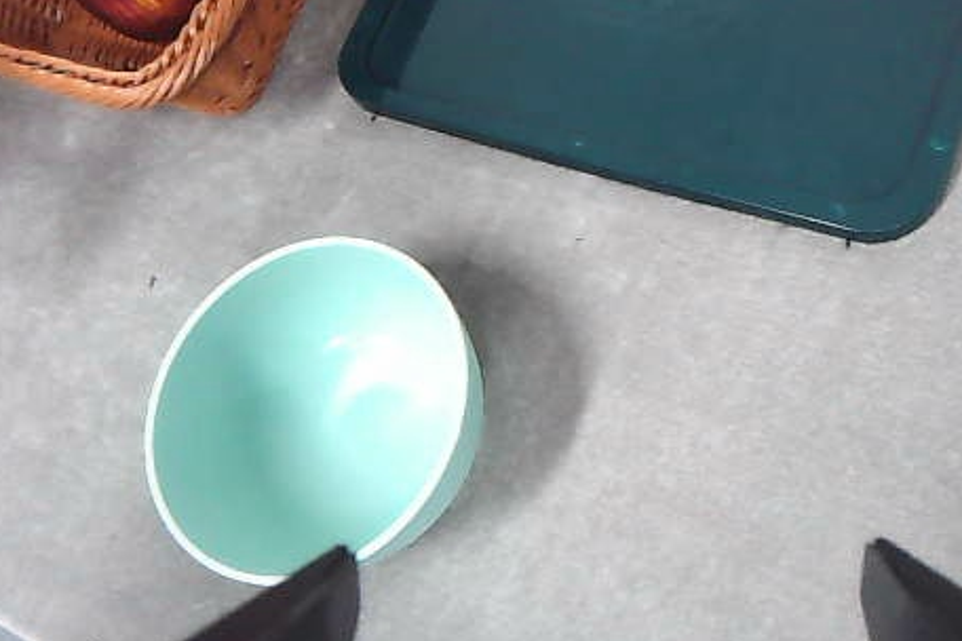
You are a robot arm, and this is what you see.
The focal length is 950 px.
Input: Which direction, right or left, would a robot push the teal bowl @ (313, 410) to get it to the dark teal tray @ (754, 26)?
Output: right
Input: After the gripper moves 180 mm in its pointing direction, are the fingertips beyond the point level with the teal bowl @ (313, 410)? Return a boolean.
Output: false
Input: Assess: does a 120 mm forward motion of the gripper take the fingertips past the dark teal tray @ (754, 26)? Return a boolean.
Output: false
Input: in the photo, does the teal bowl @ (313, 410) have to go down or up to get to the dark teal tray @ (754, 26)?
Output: up
